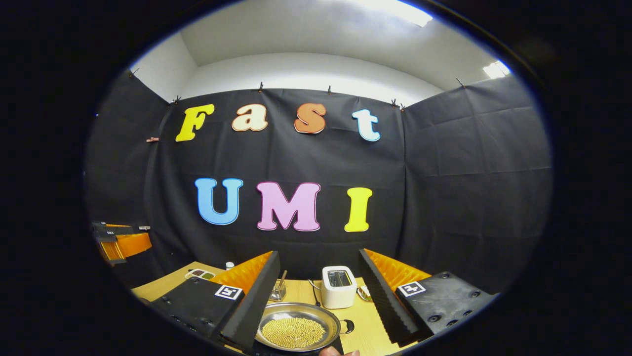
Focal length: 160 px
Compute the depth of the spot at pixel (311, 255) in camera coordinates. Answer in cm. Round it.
I'd estimate 89 cm.
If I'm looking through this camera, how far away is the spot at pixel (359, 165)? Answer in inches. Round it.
It's about 40 in away.
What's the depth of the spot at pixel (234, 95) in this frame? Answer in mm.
Roughly 974 mm from the viewpoint.
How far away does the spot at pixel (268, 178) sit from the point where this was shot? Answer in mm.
932 mm or so.
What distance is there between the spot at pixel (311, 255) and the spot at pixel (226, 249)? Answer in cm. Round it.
Around 55 cm, point to point.
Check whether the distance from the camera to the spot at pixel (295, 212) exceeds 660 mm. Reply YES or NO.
YES.
